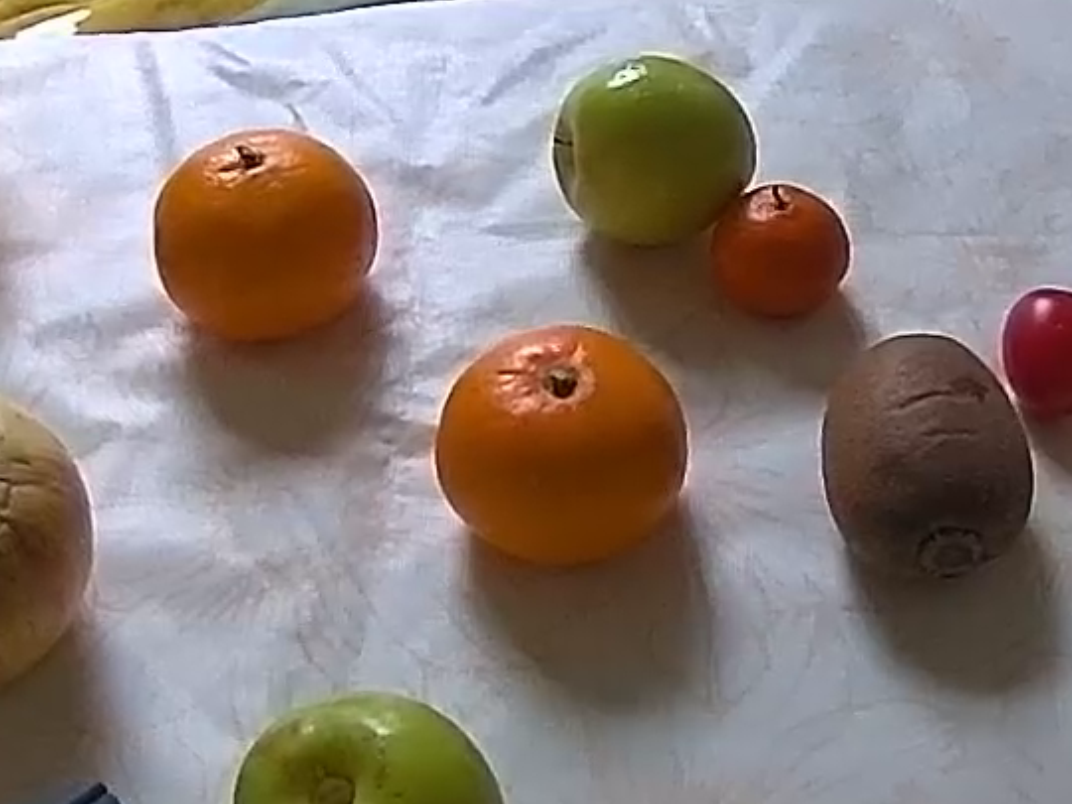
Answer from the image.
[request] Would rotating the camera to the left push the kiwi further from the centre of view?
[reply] yes
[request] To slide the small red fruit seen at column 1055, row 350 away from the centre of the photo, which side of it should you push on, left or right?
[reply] left
